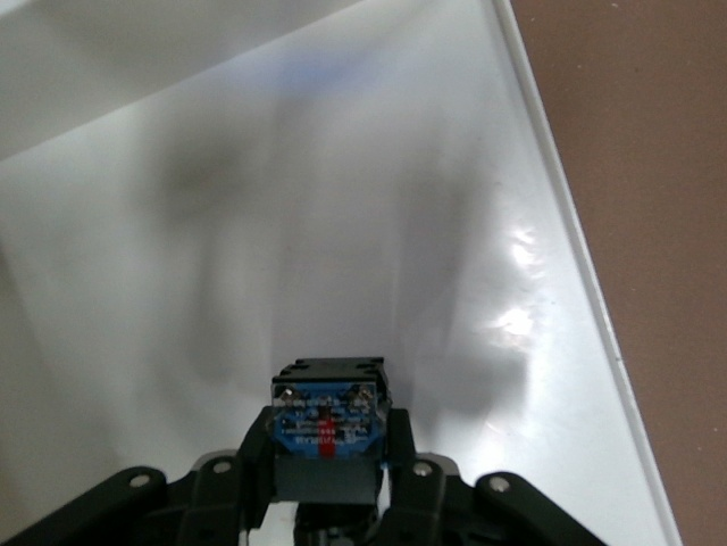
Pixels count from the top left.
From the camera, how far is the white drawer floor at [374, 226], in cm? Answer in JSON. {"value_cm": 15.4}
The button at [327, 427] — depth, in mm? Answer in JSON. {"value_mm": 132}
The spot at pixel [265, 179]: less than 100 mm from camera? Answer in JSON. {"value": false}
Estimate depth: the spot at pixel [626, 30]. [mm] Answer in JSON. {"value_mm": 204}
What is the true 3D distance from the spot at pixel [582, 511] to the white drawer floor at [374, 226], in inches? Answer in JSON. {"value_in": 4.8}
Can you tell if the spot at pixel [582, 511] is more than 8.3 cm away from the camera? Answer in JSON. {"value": true}
